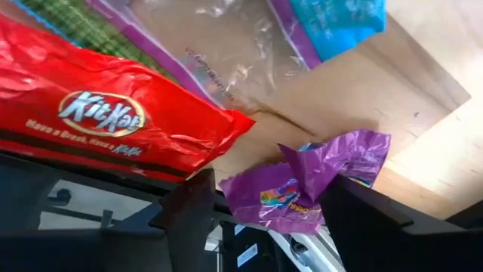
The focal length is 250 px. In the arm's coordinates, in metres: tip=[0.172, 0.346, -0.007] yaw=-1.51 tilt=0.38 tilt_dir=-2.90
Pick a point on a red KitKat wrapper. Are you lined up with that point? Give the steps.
Red KitKat wrapper: at (113, 113)
Where the gripper would land: (270, 178)
Error right in the image ≈ -0.046 m
Error up in the image ≈ 0.048 m
Image right, in the arm's axes = (cos(yaw), sin(yaw)) = (cos(-1.51), sin(-1.51)) = (0.061, -0.998)
Image up, in the arm's axes = (-sin(yaw), cos(yaw)) = (0.998, 0.061)
Move = error right * image right + error up * image up = -0.046 * (0.061, -0.998) + 0.048 * (0.998, 0.061) = (0.045, 0.049) m
Goal = tip + move = (0.172, 0.346) + (0.045, 0.049) = (0.217, 0.395) m
Distance to move = sqrt(0.045^2 + 0.049^2) = 0.067 m
Lined up (within 0.02 m)? 0.067 >= 0.02, so no
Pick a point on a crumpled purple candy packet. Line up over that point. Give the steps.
Crumpled purple candy packet: at (306, 181)
Where the gripper would land: (270, 178)
Error right in the image ≈ 0.010 m
Error up in the image ≈ 0.014 m
Image right, in the arm's axes = (cos(yaw), sin(yaw)) = (cos(-1.51), sin(-1.51)) = (0.061, -0.998)
Image up, in the arm's axes = (-sin(yaw), cos(yaw)) = (0.998, 0.061)
Move = error right * image right + error up * image up = 0.010 * (0.061, -0.998) + 0.014 * (0.998, 0.061) = (0.015, -0.009) m
Goal = tip + move = (0.172, 0.346) + (0.015, -0.009) = (0.187, 0.337) m
Distance to move = sqrt(0.015^2 + (-0.009)^2) = 0.017 m
Already lined up (within 0.02 m)? 0.017 < 0.02, so yes
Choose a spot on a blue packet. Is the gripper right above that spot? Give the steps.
Blue packet: at (340, 18)
Where the gripper would land: (270, 178)
Error right in the image ≈ 0.013 m
Error up in the image ≈ 0.067 m
Image right, in the arm's axes = (cos(yaw), sin(yaw)) = (cos(-1.51), sin(-1.51)) = (0.061, -0.998)
Image up, in the arm's axes = (-sin(yaw), cos(yaw)) = (0.998, 0.061)
Move = error right * image right + error up * image up = 0.013 * (0.061, -0.998) + 0.067 * (0.998, 0.061) = (0.068, -0.009) m
Goal = tip + move = (0.172, 0.346) + (0.068, -0.009) = (0.240, 0.337) m
Distance to move = sqrt(0.068^2 + (-0.009)^2) = 0.069 m
Lined up (within 0.02 m)? 0.069 >= 0.02, so no
